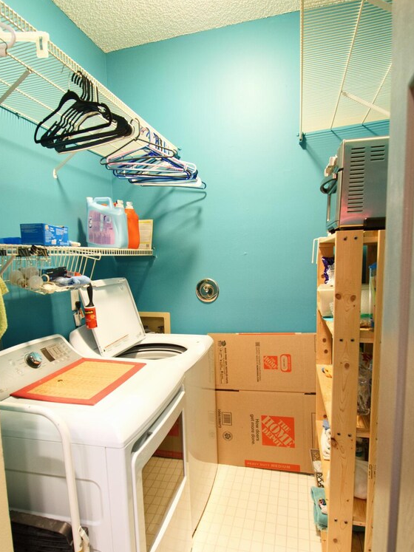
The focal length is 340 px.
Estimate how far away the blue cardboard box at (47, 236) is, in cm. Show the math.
Edge pixels: (20, 234), (68, 234)
Actual size ≈ 19.6 cm
Apparent size = 68 - 20 = 48 px
Depth = focal length · actual size / apparent size = 340 · 19.6 / 48 = 138.8 cm
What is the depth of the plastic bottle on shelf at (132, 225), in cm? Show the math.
Edge pixels: (130, 202), (134, 249)
Actual size ≈ 32.5 cm
Apparent size = √((134 - 130)² + (249 - 202)²) = 47 px
Depth = focal length · actual size / apparent size = 340 · 32.5 / 47 = 235.1 cm
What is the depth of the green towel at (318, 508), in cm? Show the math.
Edge pixels: (317, 486), (321, 530)
Actual size ≈ 23.1 cm
Apparent size = √((321 - 317)² + (530 - 486)²) = 44 px
Depth = focal length · actual size / apparent size = 340 · 23.1 / 44 = 178.5 cm
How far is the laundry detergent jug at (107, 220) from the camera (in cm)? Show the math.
Edge pixels: (107, 197), (107, 248)
Actual size ≈ 31.0 cm
Apparent size = 248 - 197 = 51 px
Depth = focal length · actual size / apparent size = 340 · 31.0 / 51 = 206.7 cm
